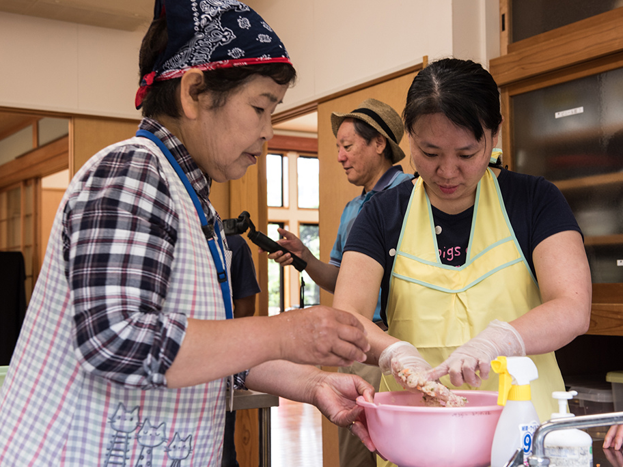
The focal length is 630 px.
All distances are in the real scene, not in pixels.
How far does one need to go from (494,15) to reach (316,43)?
133 cm

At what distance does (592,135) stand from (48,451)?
251 cm

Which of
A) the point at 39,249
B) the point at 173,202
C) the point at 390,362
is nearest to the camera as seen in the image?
the point at 173,202

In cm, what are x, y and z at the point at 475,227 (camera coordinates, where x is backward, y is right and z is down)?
(-151, 39, -2)

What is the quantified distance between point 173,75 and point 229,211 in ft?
13.5

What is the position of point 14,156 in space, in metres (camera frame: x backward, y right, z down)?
(-7.94, -3.74, -0.97)

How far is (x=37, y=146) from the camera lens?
722 cm

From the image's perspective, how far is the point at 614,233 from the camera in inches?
103

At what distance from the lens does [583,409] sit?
2.75m

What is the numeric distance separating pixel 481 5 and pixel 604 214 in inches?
46.8

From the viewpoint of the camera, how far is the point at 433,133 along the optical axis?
1440mm

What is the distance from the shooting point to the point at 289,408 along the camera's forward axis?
7.34m

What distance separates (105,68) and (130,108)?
13.5 inches

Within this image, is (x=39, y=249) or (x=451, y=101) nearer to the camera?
(x=451, y=101)

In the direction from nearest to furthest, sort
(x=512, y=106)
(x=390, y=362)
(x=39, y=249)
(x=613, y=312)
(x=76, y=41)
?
1. (x=390, y=362)
2. (x=613, y=312)
3. (x=512, y=106)
4. (x=76, y=41)
5. (x=39, y=249)

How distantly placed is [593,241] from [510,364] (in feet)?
6.54

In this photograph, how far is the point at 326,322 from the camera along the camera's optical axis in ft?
3.08

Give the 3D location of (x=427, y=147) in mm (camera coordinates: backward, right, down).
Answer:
(-1463, 269, -199)

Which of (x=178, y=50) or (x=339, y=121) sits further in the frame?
(x=339, y=121)

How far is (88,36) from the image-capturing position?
4797 mm

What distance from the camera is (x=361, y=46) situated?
144 inches

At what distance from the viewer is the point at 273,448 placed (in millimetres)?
5144

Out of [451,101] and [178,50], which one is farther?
[451,101]
